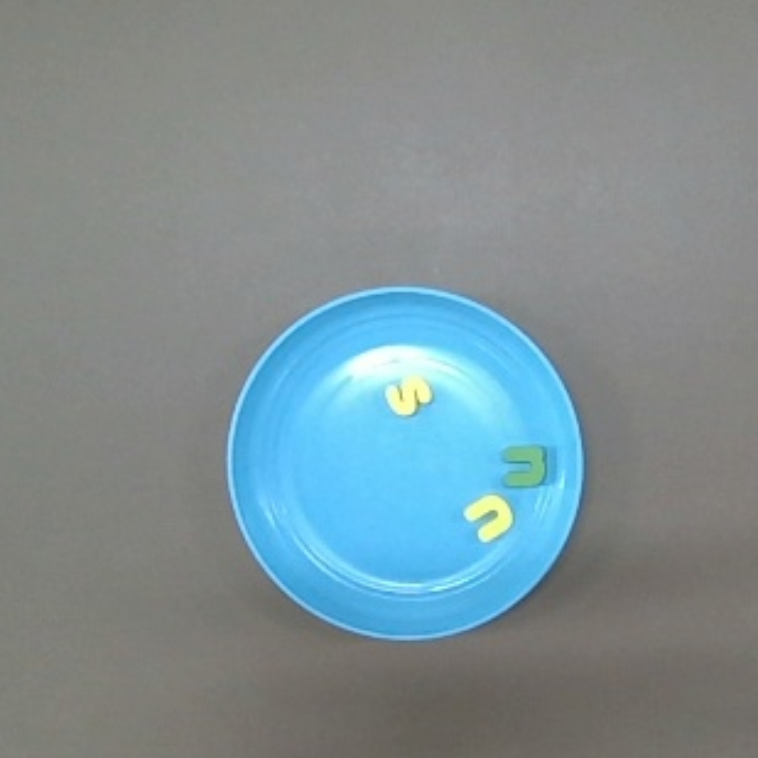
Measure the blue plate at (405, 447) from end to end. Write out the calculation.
Real span ~ 19.7 cm
Edge pixels: (229, 463), (582, 463)
Span in the image = 582 - 229 = 353 px
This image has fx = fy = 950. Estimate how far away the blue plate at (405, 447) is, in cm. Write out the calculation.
Depth = focal length * real span / span in the image = 950 * 19.7 / 353 = 53.0 cm
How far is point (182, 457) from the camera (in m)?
0.553
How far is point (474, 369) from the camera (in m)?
0.538
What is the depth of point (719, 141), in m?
0.531
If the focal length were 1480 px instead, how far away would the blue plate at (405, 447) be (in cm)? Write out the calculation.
Depth = focal length * real span / span in the image = 1480 * 19.7 / 353 = 82.6 cm
